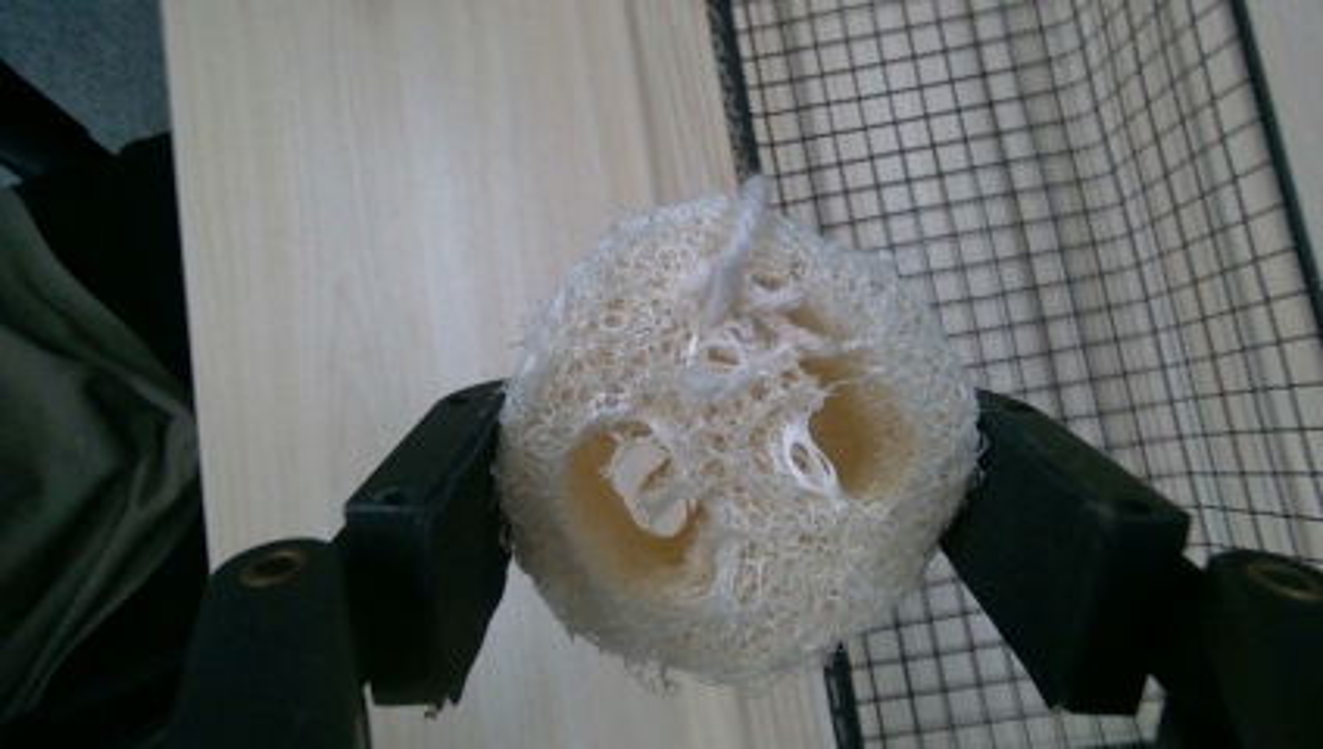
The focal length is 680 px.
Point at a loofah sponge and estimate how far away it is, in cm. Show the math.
Pixel: (737, 460)
Opposite edges: (605, 648), (847, 251)
Span in pixels = √((847 − 605)² + (648 − 251)²) = 465 px
Physical span ≈ 5.3 cm
Distance from the camera = focal length × physical span / span in pixels = 680 × 5.3 / 465 = 7.8 cm
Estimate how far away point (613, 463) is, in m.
0.075
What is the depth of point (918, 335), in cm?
7.6
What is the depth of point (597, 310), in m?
0.072
